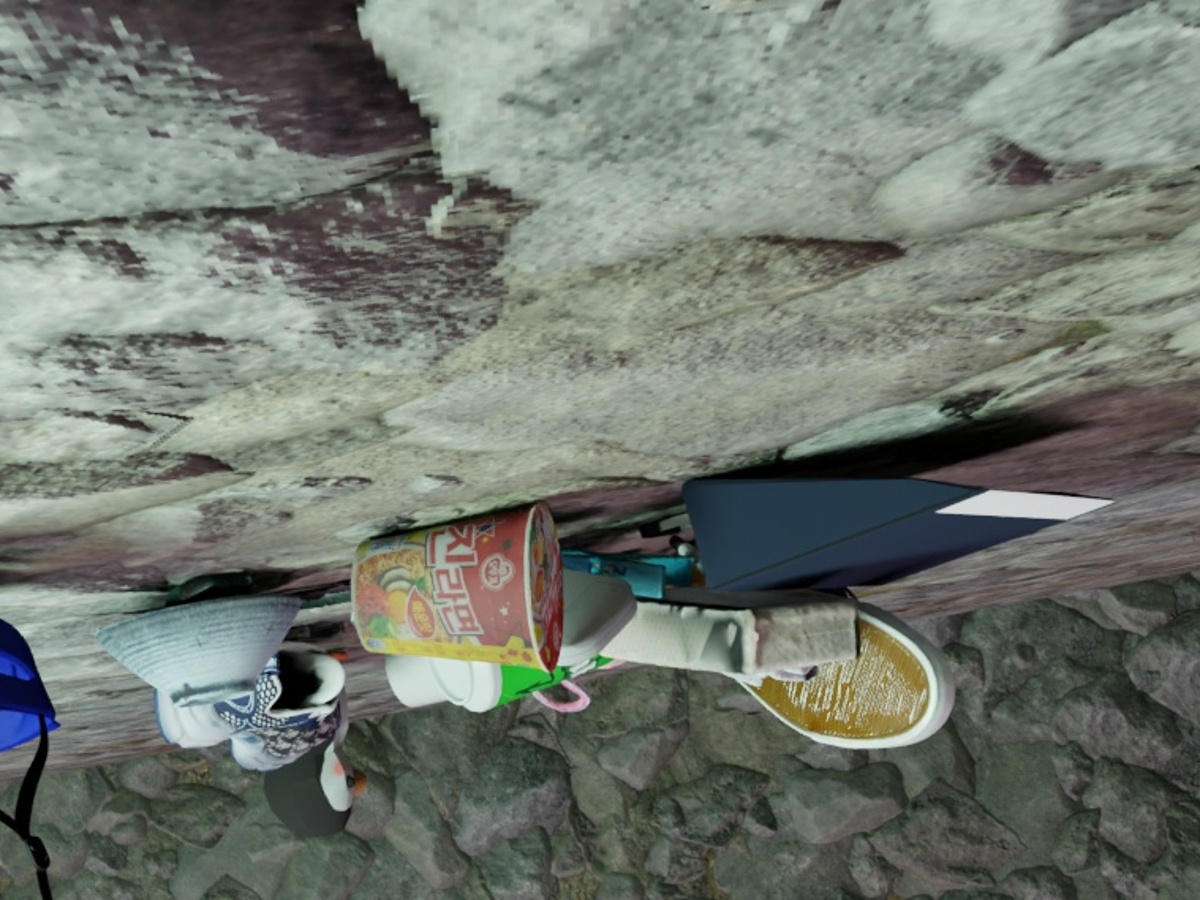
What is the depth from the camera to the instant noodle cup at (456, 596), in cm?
85.6
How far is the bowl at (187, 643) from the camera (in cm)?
95.6
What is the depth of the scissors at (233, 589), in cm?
98.1
